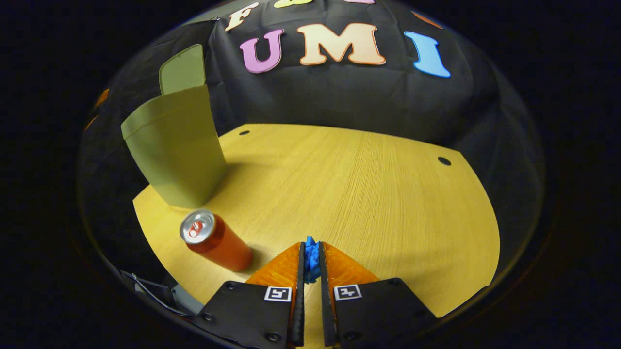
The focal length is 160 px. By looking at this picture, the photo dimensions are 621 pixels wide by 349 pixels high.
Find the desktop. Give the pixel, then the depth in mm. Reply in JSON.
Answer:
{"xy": [364, 194], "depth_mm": 300}

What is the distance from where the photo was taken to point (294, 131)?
62.1 centimetres

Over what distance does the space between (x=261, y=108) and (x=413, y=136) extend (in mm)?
733

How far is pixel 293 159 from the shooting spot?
0.43 m

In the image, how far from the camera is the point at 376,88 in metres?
0.44

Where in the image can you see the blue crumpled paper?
[311,257]

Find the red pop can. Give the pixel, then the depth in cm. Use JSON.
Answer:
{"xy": [216, 241], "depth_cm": 14.3}

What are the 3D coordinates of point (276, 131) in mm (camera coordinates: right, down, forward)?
(-132, -291, 649)

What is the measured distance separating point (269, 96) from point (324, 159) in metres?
0.53

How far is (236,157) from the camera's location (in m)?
0.48

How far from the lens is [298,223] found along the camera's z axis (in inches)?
10.18

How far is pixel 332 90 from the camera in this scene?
0.52 meters

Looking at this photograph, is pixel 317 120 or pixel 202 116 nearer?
pixel 202 116

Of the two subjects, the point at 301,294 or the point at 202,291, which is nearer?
the point at 301,294

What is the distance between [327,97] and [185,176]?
59.5 cm

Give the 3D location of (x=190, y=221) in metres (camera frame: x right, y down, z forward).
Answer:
(-0.136, 0.043, 0.148)

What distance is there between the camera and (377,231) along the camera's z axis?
22.8 cm

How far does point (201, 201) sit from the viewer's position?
0.30 m

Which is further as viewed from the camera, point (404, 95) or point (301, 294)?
point (404, 95)

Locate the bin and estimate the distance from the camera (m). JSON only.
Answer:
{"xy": [175, 146], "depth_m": 0.200}

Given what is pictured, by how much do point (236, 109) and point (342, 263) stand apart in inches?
39.73
